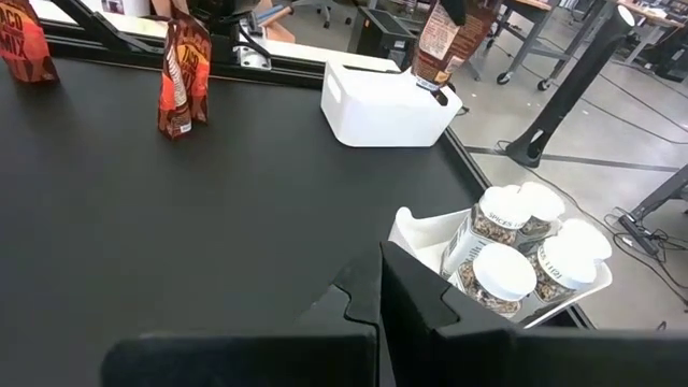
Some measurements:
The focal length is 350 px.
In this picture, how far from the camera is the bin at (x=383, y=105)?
48.2 cm
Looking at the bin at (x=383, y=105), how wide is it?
20.4 cm
